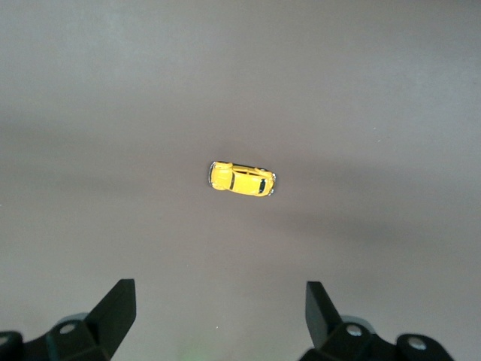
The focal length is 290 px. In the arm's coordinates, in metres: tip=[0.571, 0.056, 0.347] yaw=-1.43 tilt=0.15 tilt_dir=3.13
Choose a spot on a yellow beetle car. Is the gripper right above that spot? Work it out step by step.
Yellow beetle car: at (243, 180)
Going straight down, the gripper lands at: (238, 164)
Gap right in the image ≈ 0.008 m
Gap up in the image ≈ -0.019 m
Image right, in the arm's axes = (cos(yaw), sin(yaw)) = (cos(-1.43), sin(-1.43)) = (0.140, -0.990)
Image up, in the arm's axes = (-sin(yaw), cos(yaw)) = (0.990, 0.140)
Move = gap right * image right + gap up * image up = 0.008 * (0.140, -0.990) + (-0.019) * (0.990, 0.140) = (-0.018, -0.011) m
Goal = tip + move = (0.571, 0.056) + (-0.018, -0.011) = (0.553, 0.045) m
Distance to move = sqrt((-0.018)^2 + (-0.011)^2) = 0.021 m
Lined up (within 0.02 m)? 0.021 >= 0.02, so no
